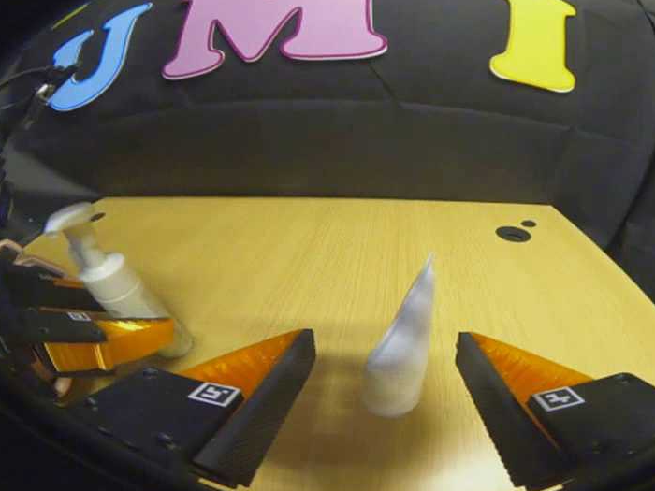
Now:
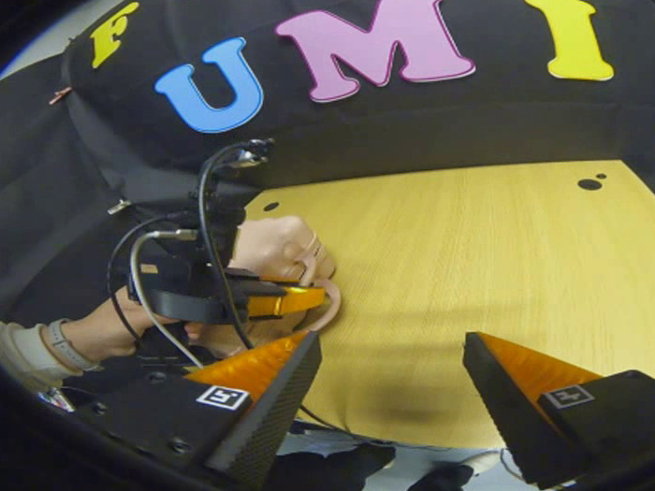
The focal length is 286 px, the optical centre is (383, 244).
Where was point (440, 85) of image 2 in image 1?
[329, 67]
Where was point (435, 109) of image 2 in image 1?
[311, 102]
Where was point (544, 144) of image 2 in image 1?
[460, 172]
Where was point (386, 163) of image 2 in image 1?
[230, 179]
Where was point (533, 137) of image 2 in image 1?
[447, 160]
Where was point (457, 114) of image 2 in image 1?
[340, 112]
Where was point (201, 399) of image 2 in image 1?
on the gripper
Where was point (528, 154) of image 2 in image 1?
[434, 185]
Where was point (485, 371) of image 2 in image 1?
on the gripper
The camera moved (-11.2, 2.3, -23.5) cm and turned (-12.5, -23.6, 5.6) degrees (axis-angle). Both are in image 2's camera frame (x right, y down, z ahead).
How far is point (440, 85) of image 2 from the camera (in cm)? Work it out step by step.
Same point in image 1: (329, 67)
Lens distortion: too large to triangulate
Depth ≈ 51.6 cm
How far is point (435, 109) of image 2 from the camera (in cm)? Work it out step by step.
Same point in image 1: (311, 102)
Lens distortion: too large to triangulate
Depth ≈ 57.3 cm
